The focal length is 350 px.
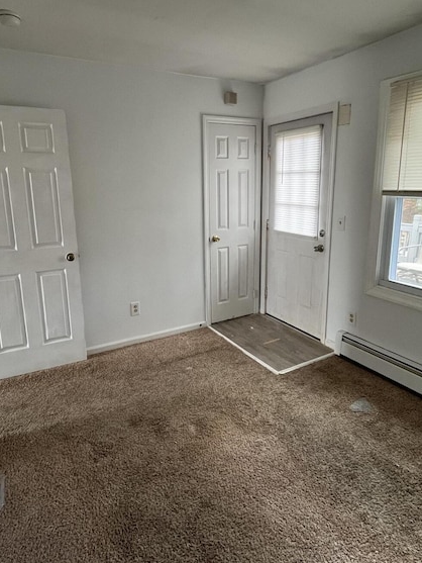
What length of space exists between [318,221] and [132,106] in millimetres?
1954

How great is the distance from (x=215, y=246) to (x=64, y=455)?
2.27 meters

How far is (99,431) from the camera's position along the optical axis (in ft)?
7.55

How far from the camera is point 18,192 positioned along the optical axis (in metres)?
2.58

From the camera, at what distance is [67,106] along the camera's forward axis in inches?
106

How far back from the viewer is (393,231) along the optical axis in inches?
104

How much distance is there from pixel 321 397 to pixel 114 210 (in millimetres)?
2239

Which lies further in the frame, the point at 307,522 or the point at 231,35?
the point at 231,35

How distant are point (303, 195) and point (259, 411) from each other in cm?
201

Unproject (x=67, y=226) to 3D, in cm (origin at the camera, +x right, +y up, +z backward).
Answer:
(-117, 45, -280)

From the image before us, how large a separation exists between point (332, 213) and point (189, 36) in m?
1.79

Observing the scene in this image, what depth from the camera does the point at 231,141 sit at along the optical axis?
349 cm

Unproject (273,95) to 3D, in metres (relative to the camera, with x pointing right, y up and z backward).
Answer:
(0.63, 1.91, -3.45)

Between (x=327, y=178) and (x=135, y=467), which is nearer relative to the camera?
(x=135, y=467)

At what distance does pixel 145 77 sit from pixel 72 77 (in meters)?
0.62

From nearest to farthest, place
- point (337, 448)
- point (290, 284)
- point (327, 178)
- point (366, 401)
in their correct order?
point (337, 448) → point (366, 401) → point (327, 178) → point (290, 284)

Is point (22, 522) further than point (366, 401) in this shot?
No

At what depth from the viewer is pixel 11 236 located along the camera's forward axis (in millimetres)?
2634

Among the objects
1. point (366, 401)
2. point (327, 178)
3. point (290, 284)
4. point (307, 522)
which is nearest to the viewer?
point (307, 522)

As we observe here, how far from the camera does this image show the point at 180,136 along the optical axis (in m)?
3.20

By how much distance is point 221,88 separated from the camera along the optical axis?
10.8 feet

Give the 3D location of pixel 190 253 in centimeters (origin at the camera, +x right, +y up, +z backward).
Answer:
(-21, 30, -356)

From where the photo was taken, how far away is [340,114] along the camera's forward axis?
2.81m
